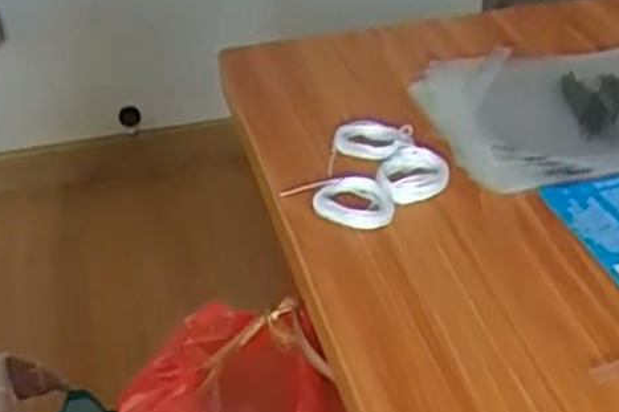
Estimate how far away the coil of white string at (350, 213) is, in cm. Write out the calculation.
Edge pixels: (315, 191), (394, 213)
True size ~ 4.3 cm
Size in pixels = sqrt((394 - 315)**2 + (213 - 191)**2) = 82 px
Focal length ~ 870 px
Distance = focal length * true size / size in pixels = 870 * 4.3 / 82 = 45.6 cm
